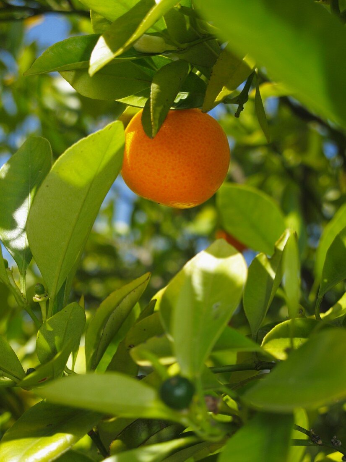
The distance of the point at <255, 287> from the orange fruit seen at <176, 158> is about 6.7 centimetres.
The orange fruit seen at <176, 158> sits 33.0 centimetres from the camera.
distance from the point at <336, 273> to the sunlit leaf seen at <72, 202> is roughly 11.0 centimetres
The range from the camera to the point at <336, 273> is 30.5 centimetres.
The scene depth at the sunlit leaf seen at <72, 202> is 28.5 centimetres.
The range offset of the point at <255, 287> beyond the point at <292, 55> is 9.8 centimetres.
The camera sees the point at <209, 322> at a depth of 23.7 centimetres.
